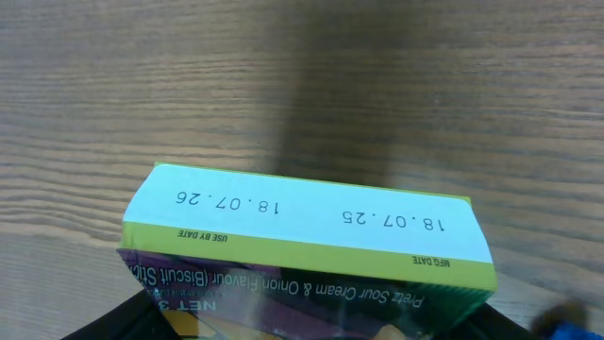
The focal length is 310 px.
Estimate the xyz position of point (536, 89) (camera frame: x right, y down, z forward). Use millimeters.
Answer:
(126, -44, 165)

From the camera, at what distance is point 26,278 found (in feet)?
0.875

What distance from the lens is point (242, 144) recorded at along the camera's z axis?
0.207m

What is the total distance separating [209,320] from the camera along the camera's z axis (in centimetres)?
6.4

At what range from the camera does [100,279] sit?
0.248 meters

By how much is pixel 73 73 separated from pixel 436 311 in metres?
0.286

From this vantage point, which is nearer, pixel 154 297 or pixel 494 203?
pixel 154 297

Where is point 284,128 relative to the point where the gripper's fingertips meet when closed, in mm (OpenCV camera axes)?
(-12, -61, 104)

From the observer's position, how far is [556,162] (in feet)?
0.545

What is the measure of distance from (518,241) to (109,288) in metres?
0.296

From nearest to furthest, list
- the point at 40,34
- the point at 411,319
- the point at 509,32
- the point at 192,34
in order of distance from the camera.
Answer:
the point at 411,319
the point at 509,32
the point at 192,34
the point at 40,34

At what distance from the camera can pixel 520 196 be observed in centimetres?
17.2

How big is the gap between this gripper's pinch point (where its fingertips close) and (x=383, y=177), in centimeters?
10.9

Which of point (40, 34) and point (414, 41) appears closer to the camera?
point (414, 41)

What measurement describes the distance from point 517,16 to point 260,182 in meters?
0.180

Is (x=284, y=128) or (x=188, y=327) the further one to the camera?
(x=284, y=128)

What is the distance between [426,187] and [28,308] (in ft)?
1.142

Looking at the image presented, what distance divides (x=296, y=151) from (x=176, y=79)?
10.0cm

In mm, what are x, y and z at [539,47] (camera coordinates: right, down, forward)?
(126, -66, 163)

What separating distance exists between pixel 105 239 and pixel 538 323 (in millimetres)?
304

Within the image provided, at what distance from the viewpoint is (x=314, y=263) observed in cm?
5.4

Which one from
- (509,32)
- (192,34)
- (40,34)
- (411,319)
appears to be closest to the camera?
(411,319)

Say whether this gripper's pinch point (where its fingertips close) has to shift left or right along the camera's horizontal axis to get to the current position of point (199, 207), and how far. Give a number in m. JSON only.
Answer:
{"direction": "left", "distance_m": 0.019}

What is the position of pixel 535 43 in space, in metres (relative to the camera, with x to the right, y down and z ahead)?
(0.124, -0.068, 0.163)

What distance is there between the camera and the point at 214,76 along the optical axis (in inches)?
8.12

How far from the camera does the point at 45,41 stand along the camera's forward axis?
23.5 cm

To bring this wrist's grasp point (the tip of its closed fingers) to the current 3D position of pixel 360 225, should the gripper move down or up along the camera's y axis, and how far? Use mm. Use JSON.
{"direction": "up", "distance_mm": 23}
